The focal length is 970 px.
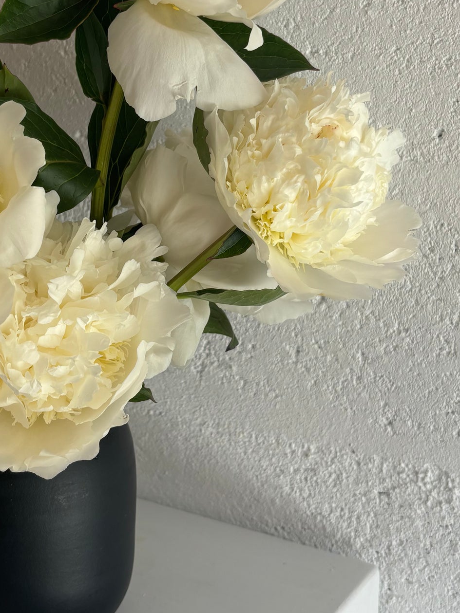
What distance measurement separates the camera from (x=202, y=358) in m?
0.93

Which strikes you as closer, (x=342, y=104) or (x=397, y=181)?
(x=342, y=104)

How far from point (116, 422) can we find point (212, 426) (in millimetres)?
338

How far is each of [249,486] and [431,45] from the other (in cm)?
44

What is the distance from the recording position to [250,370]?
0.91 m

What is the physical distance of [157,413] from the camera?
0.96 m

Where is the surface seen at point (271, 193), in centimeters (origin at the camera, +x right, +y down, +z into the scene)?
(3, -7, 59)

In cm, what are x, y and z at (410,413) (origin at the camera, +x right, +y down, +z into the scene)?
(15, 9, 85)

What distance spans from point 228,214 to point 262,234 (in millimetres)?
32

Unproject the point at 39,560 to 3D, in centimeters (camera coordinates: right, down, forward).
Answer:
(-14, 18, 70)

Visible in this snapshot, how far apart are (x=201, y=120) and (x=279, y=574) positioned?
0.41 meters

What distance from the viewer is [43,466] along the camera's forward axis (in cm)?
58

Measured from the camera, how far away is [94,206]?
0.69 metres

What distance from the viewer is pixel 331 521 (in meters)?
0.91

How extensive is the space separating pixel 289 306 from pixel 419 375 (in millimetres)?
178

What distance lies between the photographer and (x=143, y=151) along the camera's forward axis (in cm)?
70

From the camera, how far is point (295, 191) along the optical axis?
59 cm

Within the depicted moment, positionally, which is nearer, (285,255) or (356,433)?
(285,255)

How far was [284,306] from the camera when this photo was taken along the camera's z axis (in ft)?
2.35

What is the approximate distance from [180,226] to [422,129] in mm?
243

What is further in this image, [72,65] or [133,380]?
[72,65]
